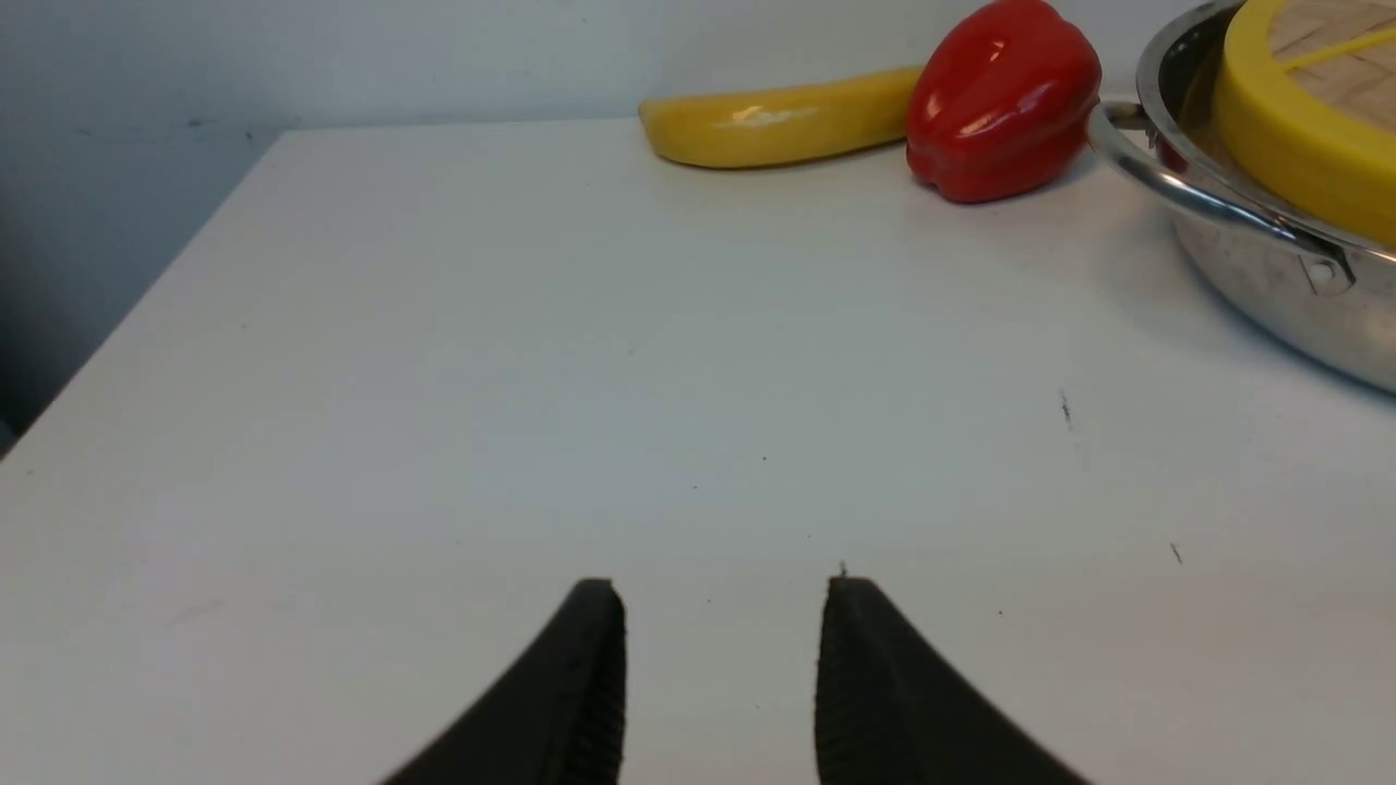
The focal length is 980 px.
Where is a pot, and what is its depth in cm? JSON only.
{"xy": [1306, 276], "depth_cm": 31.8}
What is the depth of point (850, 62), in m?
0.538
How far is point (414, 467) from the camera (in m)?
0.351
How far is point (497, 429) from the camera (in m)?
0.365
